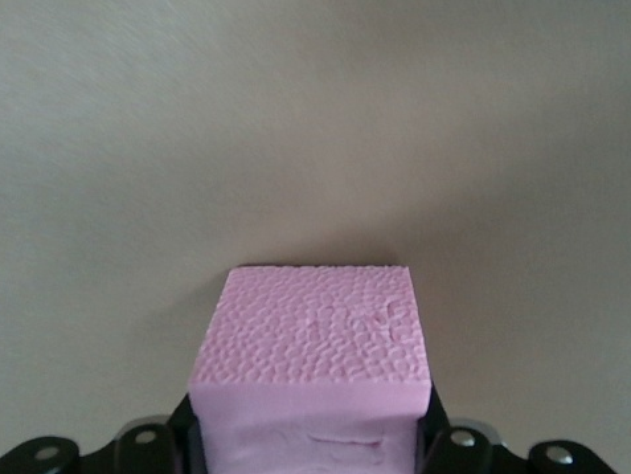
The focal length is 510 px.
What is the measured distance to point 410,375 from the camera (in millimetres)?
127

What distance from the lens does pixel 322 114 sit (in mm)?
157

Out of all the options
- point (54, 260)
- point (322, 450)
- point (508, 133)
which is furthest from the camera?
point (54, 260)

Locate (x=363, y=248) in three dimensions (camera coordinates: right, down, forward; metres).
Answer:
(0.016, 0.004, 0.174)

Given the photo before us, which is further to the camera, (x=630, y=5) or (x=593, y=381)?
(x=593, y=381)

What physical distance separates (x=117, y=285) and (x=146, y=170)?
0.045 metres

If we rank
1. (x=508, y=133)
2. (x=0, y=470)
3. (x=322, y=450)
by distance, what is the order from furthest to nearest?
(x=508, y=133), (x=322, y=450), (x=0, y=470)

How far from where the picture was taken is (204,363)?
0.440 feet

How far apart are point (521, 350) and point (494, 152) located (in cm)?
7.7

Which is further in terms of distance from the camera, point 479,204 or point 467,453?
point 479,204

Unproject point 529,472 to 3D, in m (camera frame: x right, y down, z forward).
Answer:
(0.045, 0.050, 0.107)

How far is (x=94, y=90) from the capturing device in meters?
0.158

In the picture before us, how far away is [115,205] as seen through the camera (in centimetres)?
17.3

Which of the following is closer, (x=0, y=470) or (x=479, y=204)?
(x=0, y=470)

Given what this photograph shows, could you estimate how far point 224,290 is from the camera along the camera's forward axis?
16.4cm

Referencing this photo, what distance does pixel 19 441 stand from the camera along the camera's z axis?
217 millimetres

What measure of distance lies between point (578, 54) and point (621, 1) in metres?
0.018

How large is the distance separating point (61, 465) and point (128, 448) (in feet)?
0.042

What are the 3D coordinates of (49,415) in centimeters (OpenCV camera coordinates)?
(-10.4, 7.0, 21.1)

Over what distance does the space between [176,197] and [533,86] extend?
0.118 metres

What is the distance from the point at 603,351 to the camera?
186 mm

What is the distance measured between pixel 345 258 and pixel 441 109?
2.31 inches

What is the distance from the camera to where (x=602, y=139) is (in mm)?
154
